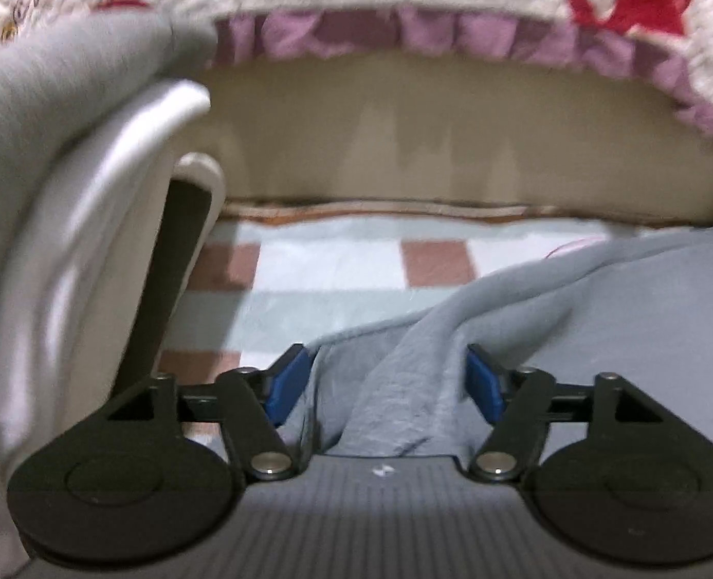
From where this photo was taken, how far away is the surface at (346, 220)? ~0.400 metres
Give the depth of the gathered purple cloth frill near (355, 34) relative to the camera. ~0.279 metres
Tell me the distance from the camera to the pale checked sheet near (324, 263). ~0.354 metres
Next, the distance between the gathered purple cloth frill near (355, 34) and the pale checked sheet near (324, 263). ~0.211 metres
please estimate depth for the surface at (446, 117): ~0.353 metres
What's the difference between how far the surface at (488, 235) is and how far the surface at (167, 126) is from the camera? ~0.226 metres
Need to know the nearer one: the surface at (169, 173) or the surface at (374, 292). the surface at (169, 173)
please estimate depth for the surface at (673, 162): ~0.354 metres
